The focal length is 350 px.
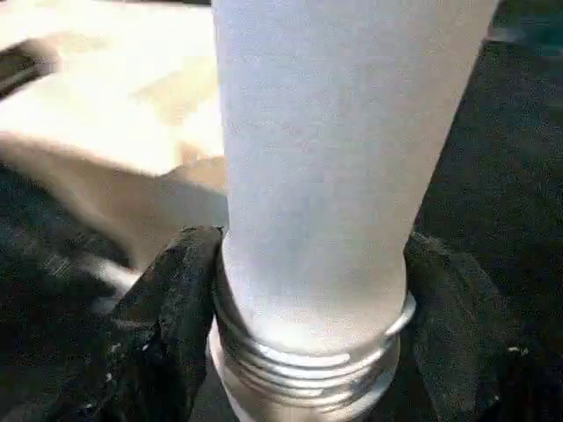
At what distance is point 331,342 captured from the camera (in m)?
0.08

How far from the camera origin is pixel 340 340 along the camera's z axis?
0.08 metres

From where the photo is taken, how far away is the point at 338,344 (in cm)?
7.7

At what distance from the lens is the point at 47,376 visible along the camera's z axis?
0.423 ft

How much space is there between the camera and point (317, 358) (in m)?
0.08
